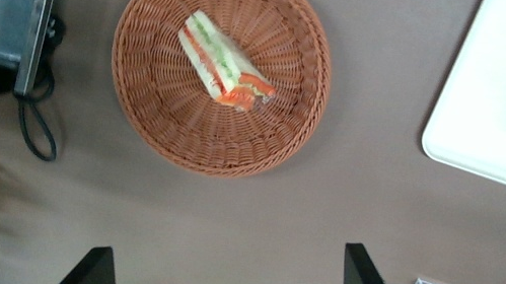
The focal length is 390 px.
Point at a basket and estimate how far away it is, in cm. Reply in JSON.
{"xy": [212, 139], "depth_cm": 58.8}
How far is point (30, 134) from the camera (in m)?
0.63
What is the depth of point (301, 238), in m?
0.64
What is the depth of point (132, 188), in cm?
64.1
